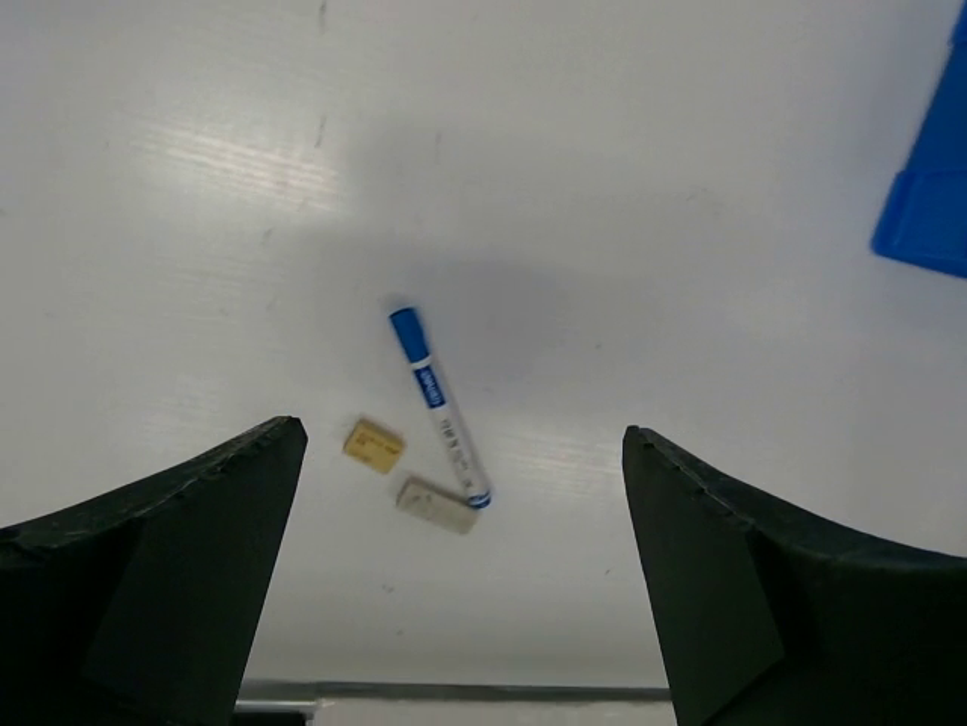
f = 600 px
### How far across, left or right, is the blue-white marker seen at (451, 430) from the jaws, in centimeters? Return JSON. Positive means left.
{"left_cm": 1.6}

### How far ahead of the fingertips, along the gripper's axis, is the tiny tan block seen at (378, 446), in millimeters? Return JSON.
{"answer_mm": 116}

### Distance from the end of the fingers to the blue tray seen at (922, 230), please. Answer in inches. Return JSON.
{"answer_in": 14.8}

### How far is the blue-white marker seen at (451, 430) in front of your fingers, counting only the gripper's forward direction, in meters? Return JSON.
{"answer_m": 0.128}

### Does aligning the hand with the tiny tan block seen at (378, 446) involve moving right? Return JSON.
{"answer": false}

